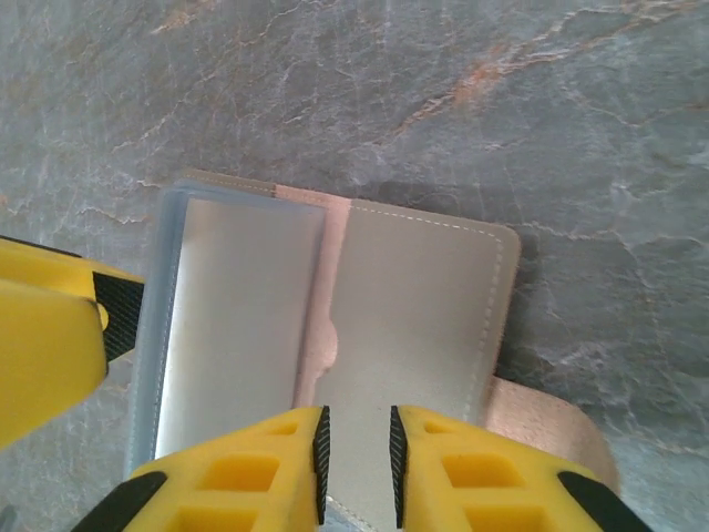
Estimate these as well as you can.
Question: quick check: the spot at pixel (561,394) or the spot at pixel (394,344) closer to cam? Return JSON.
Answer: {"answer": "spot at pixel (561,394)"}

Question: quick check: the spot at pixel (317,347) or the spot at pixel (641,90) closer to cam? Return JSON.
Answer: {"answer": "spot at pixel (641,90)"}

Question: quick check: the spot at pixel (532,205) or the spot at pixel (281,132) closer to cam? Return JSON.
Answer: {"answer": "spot at pixel (532,205)"}

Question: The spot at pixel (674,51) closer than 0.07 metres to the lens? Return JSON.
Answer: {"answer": false}

